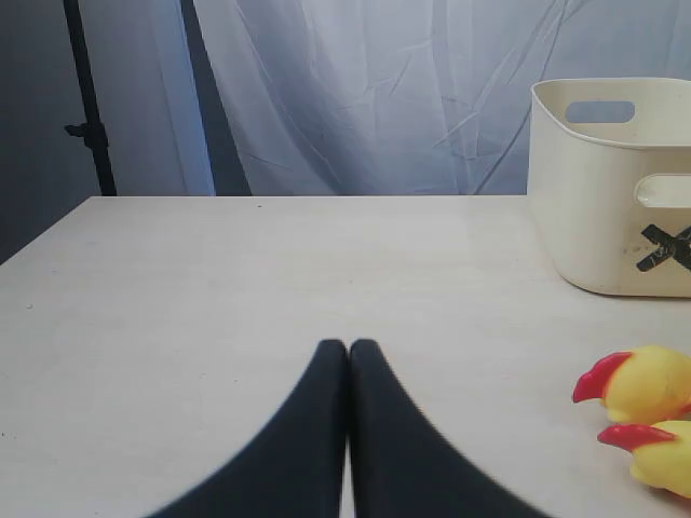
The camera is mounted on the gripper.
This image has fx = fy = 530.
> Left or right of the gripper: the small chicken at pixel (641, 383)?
Confirmed: right.
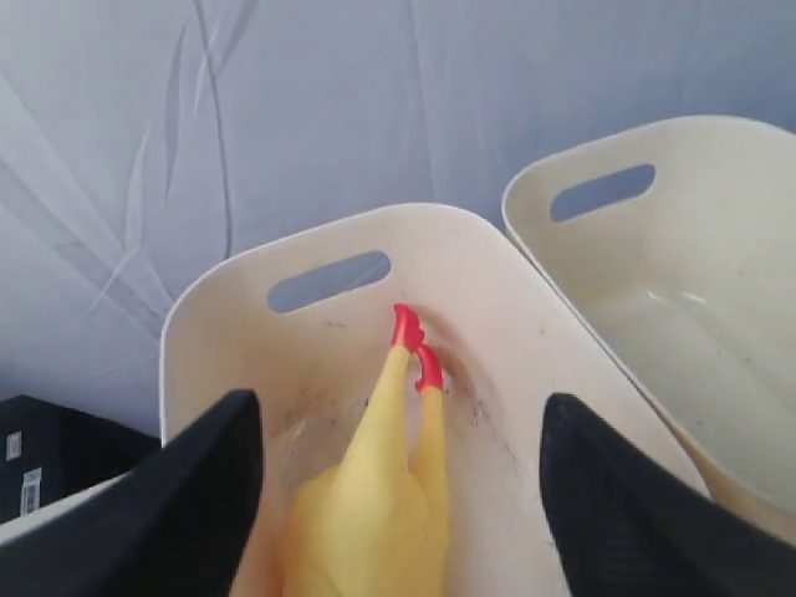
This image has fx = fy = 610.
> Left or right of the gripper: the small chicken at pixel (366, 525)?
Confirmed: left.
